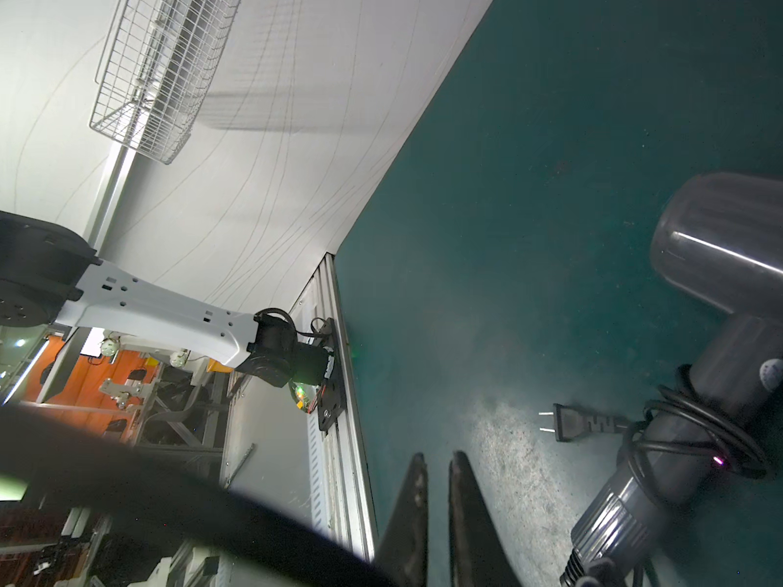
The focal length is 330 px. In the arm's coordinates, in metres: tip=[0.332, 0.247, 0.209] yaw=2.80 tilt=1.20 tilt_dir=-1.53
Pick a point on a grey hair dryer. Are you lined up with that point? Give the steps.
Grey hair dryer: pixel (780, 249)
Where the gripper would land, going straight down: (630, 497)
Offset right in the picture ≈ 0.109 m
Offset up in the picture ≈ 0.095 m
Picture right, in the arm's axes = (cos(yaw), sin(yaw)) = (cos(2.80), sin(2.80)) = (-0.942, 0.335)
Picture up, in the arm's axes = (-sin(yaw), cos(yaw)) = (-0.335, -0.942)
Move = offset right × picture right + offset up × picture up = 0.109 × (-0.942, 0.335) + 0.095 × (-0.335, -0.942) = (-0.135, -0.053) m
Goal = tip + move = (0.332, 0.247) + (-0.135, -0.053) = (0.197, 0.194) m
Distance to move = √((-0.135)² + (-0.053)²) = 0.145 m
Lined up (within 0.02 m)? 0.145 ≥ 0.02, so no
